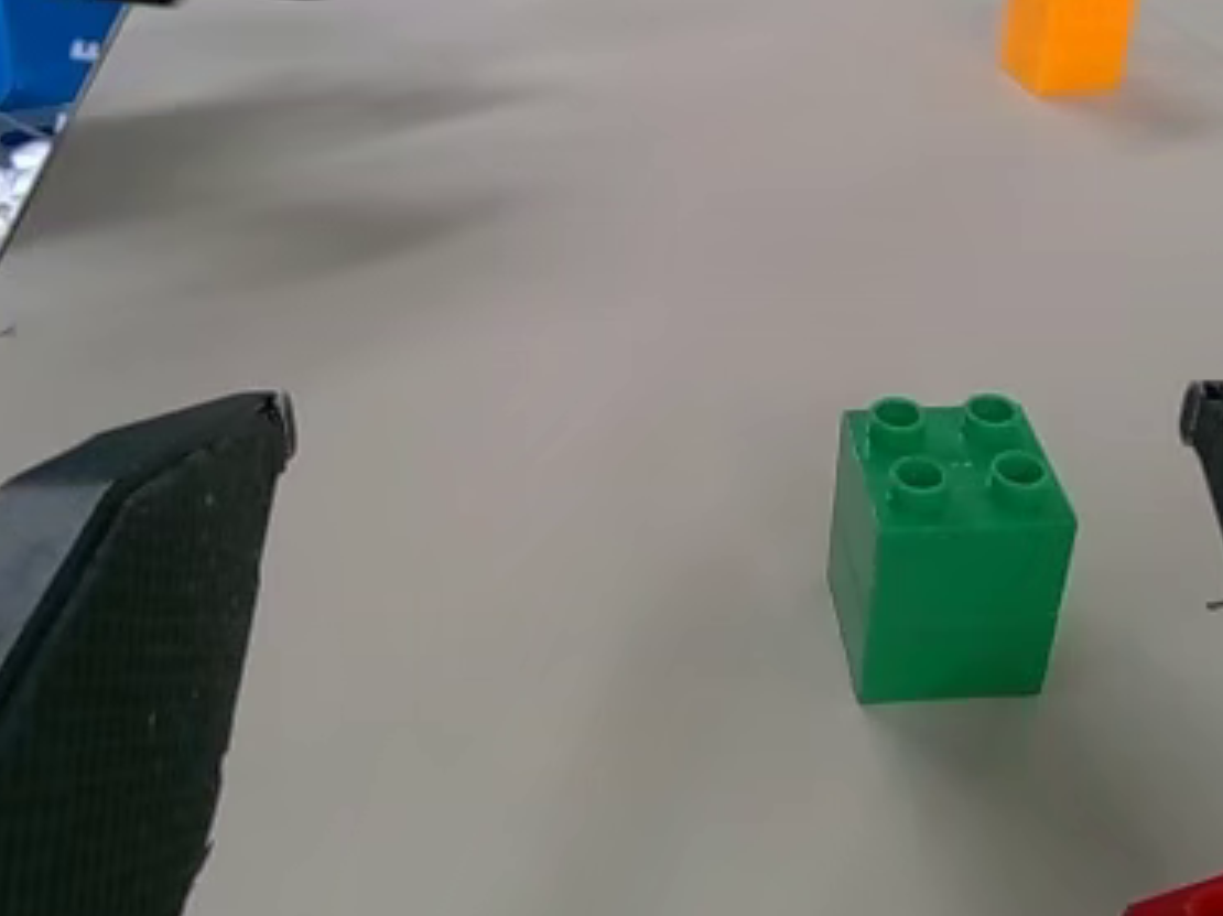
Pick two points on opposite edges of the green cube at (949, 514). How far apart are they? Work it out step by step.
True size ≈ 4.8 cm
Endpoints: (946, 409), (957, 700)
Apparent size = √((957 − 946)² + (700 − 409)²) = 291 px
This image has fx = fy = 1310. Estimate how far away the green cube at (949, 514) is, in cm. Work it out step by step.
Distance = focal length × true size ÷ apparent size = 1310 × 4.8 ÷ 291 = 21.6 cm
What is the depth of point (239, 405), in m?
0.095
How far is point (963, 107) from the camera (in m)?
0.427
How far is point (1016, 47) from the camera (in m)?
0.447
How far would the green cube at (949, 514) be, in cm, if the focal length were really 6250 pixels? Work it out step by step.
Distance = focal length × true size ÷ apparent size = 6250 × 4.8 ÷ 291 = 103.1 cm
